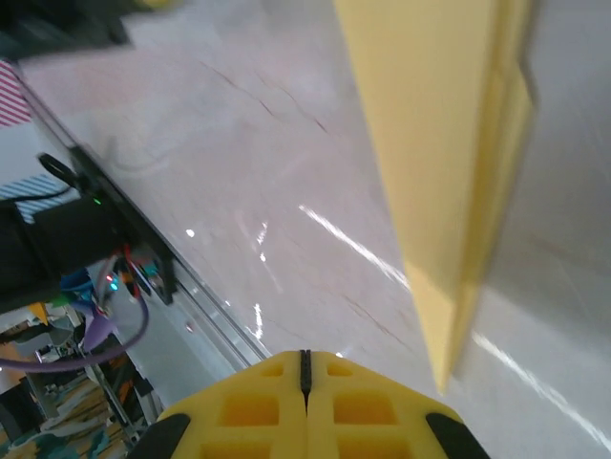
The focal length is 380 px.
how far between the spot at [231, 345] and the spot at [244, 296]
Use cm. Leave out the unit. 7.1
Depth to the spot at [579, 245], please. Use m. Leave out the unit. 0.080
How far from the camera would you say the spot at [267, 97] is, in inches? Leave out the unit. 5.3
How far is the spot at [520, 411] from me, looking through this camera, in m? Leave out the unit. 0.109
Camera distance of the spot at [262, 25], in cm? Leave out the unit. 12.4
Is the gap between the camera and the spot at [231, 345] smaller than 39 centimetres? yep
